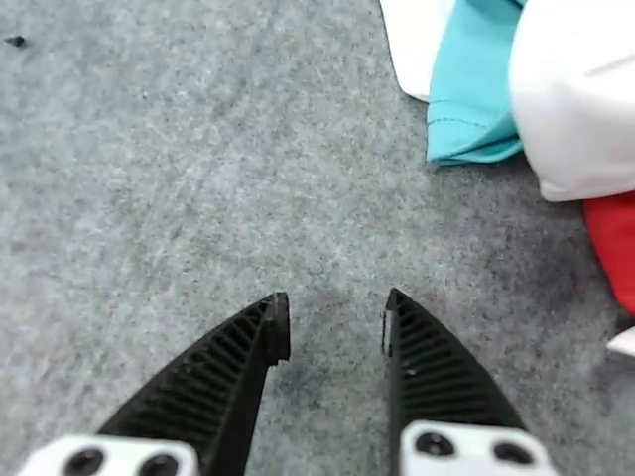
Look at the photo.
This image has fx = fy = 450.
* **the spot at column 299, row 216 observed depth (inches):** 5.8
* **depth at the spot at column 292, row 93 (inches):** 6.1
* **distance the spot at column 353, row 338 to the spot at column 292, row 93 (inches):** 3.3
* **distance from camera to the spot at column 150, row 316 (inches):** 5.7
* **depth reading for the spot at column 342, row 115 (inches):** 6.0
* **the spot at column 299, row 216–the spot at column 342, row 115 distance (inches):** 1.5
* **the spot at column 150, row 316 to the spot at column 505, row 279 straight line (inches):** 4.4
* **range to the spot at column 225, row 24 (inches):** 6.2
